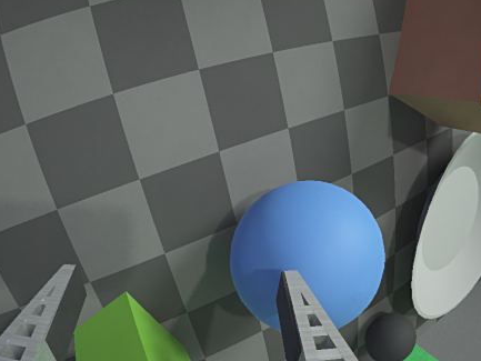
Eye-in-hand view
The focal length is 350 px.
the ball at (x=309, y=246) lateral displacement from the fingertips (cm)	right 4.4
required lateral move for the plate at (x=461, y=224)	right
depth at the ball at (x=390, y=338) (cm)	20.4
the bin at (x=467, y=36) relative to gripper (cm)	right 14.1, then up 8.2, then forward 7.4
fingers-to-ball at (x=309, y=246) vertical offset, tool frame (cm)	up 0.8
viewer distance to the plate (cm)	25.0
